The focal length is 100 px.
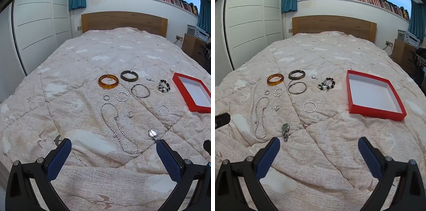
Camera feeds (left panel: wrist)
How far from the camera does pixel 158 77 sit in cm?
38.7

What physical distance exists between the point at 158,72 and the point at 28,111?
595 millimetres

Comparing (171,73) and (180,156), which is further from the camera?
(171,73)

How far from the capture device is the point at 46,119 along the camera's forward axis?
0.905 feet

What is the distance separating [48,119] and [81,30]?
2.003m

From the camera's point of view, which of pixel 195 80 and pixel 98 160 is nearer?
pixel 98 160

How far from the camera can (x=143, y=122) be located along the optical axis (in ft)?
0.856

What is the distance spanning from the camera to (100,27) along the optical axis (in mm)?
1411

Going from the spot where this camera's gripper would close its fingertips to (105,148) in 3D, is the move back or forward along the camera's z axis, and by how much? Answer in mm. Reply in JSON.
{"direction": "forward", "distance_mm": 86}

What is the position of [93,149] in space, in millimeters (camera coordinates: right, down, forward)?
(-29, 101, 212)

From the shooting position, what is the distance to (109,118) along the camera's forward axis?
27.7 centimetres

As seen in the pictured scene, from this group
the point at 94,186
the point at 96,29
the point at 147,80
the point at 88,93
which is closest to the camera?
the point at 94,186

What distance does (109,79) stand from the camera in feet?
1.238

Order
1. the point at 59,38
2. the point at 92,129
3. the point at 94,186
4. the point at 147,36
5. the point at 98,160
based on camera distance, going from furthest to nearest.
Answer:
the point at 59,38, the point at 147,36, the point at 92,129, the point at 98,160, the point at 94,186

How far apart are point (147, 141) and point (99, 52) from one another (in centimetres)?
62.9

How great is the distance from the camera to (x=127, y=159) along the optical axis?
0.198 m

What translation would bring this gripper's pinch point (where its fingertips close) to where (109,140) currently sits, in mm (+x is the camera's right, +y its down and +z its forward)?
(-3, 43, 100)

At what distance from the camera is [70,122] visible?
271mm

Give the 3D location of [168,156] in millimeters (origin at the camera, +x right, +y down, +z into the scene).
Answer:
(56, 46, 67)

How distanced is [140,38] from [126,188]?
4.634 feet

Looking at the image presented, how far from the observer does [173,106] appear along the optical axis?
276mm

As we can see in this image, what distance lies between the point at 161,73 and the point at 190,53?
1.646 m

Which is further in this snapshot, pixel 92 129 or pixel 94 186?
pixel 92 129

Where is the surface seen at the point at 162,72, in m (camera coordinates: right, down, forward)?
(0.279, -0.170, 0.422)

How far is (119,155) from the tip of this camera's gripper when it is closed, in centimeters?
10.4

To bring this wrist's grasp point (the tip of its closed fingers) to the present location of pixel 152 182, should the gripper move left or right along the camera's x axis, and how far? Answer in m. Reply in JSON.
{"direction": "right", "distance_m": 0.082}

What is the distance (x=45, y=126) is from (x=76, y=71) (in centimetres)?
28.3
